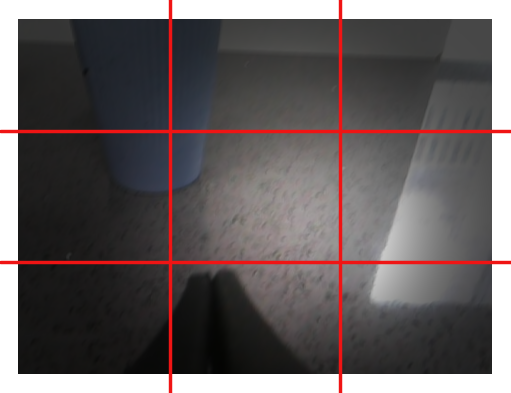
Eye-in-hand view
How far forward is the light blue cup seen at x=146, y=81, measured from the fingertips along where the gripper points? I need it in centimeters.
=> 11.7 cm.
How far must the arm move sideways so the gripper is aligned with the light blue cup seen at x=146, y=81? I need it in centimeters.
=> Around 3.2 cm left.
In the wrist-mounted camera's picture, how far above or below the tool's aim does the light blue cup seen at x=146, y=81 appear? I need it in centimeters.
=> Just 4.2 cm up.
